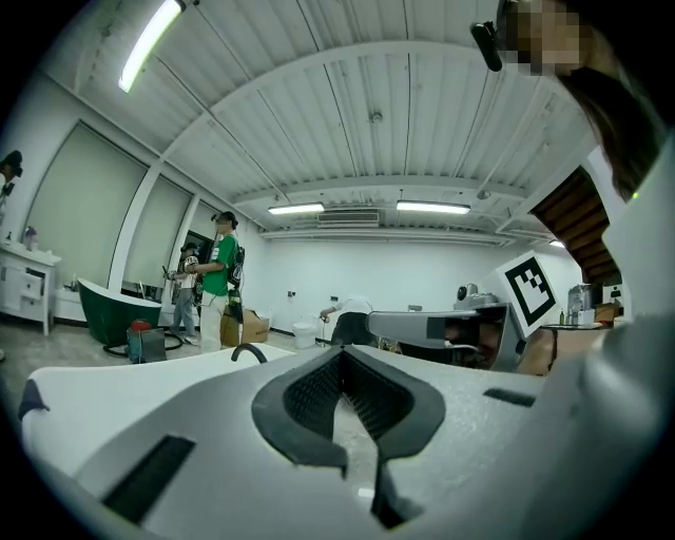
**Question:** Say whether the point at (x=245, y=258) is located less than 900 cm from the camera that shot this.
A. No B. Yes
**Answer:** B

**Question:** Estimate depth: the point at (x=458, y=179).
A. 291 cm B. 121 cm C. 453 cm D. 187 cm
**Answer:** D

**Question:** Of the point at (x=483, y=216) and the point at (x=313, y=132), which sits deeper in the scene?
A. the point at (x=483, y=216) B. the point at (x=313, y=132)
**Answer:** A

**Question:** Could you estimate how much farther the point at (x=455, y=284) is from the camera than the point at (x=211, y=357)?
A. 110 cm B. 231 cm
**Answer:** B

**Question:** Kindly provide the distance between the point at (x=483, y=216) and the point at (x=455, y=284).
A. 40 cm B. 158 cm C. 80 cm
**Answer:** B

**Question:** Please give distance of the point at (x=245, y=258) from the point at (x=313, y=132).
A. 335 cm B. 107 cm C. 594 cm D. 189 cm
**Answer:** A

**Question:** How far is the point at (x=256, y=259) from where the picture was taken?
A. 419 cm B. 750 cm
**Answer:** A

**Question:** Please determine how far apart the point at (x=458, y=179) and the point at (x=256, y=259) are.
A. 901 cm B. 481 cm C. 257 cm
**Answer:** B

